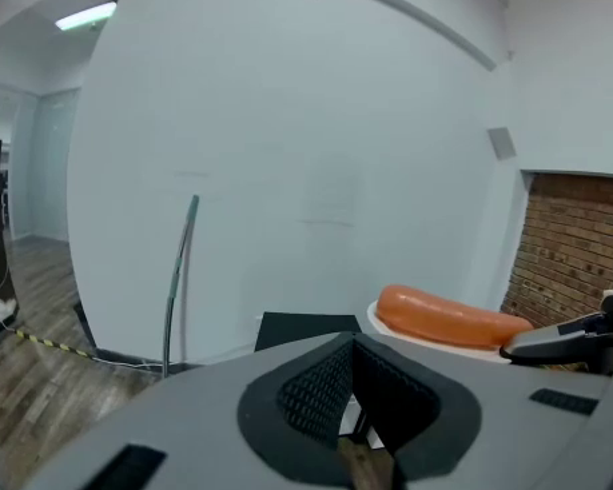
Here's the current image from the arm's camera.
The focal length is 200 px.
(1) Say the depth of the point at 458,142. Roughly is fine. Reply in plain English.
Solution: 83 cm from the camera.
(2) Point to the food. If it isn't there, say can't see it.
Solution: 448,315
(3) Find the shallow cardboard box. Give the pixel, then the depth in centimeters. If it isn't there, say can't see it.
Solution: can't see it
